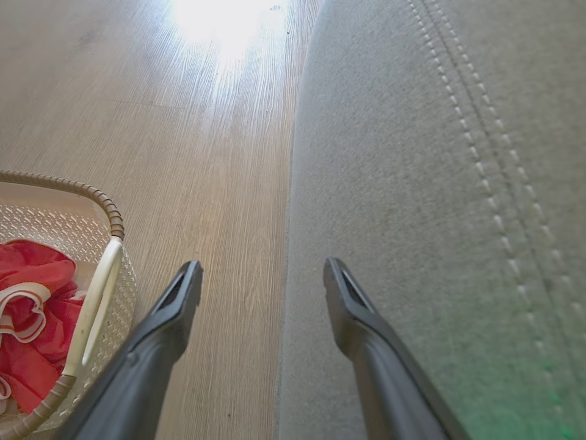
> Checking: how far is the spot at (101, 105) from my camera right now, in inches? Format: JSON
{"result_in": 21.1}
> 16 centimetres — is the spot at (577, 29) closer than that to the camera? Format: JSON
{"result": true}
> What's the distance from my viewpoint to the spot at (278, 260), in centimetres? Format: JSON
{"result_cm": 42.8}
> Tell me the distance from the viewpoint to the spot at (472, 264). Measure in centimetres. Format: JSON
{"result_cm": 8.9}
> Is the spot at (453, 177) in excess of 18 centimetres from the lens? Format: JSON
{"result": false}
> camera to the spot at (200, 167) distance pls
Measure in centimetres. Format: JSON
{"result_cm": 49.3}
